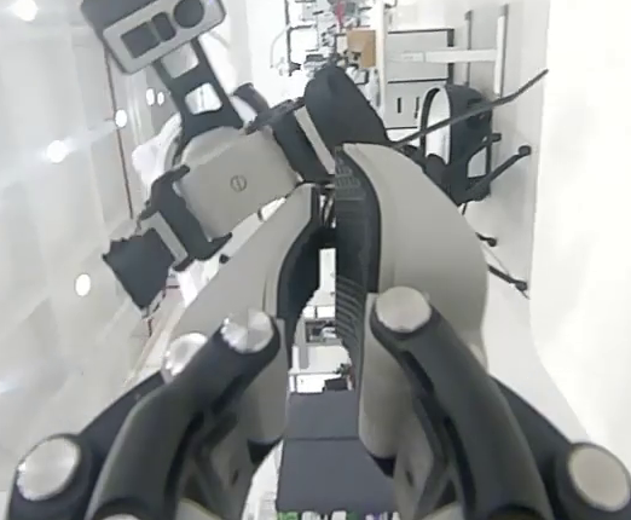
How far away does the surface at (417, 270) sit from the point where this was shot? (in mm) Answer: 99 millimeters
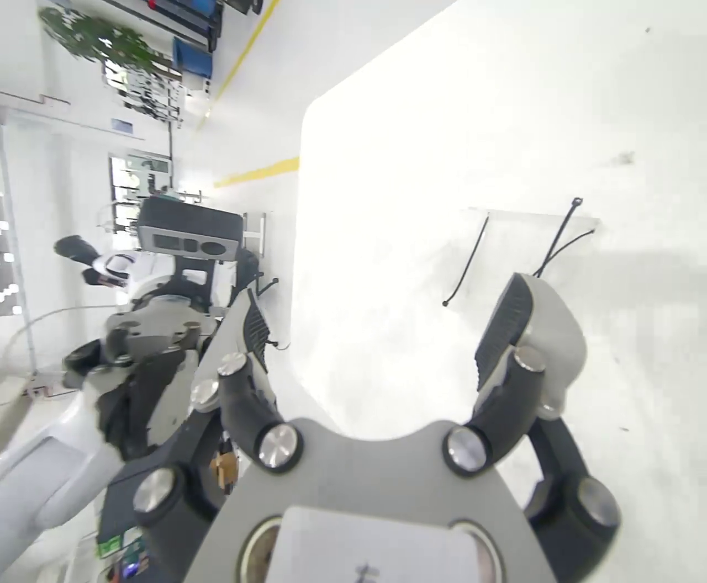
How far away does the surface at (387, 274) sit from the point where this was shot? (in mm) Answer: 340 millimeters
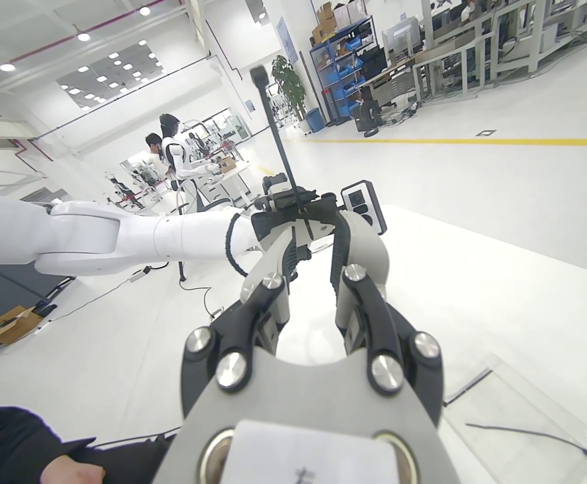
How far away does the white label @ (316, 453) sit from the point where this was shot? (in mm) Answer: 45 millimeters
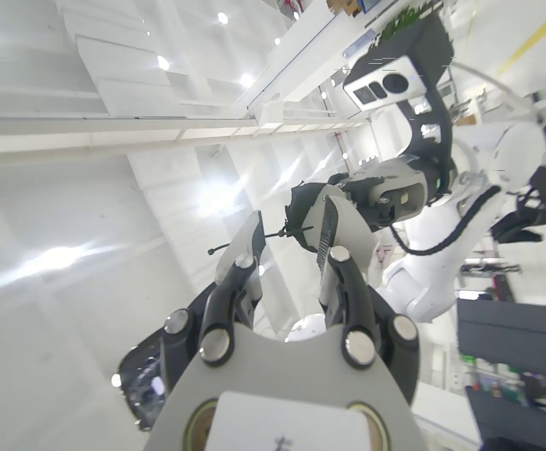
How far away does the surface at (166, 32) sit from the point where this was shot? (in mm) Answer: 3520 millimeters
